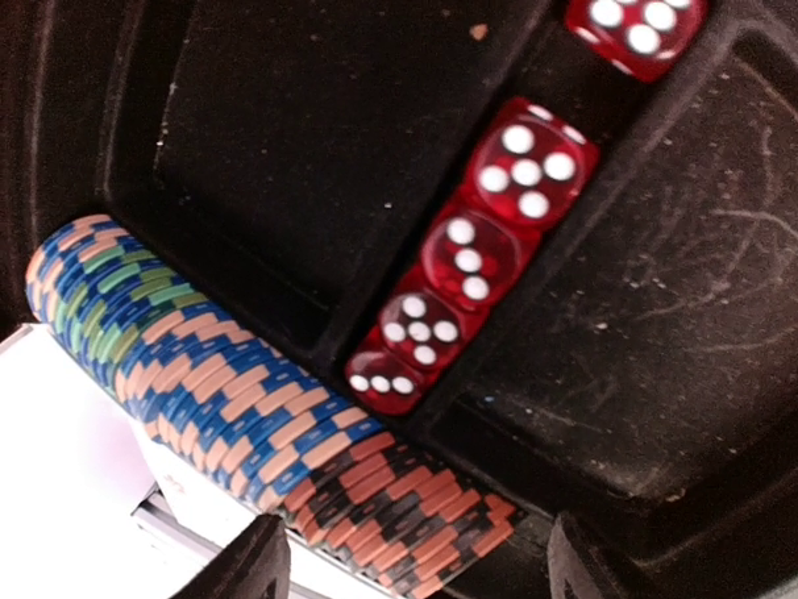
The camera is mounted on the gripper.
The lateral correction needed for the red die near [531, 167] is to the right.
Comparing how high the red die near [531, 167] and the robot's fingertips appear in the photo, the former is higher.
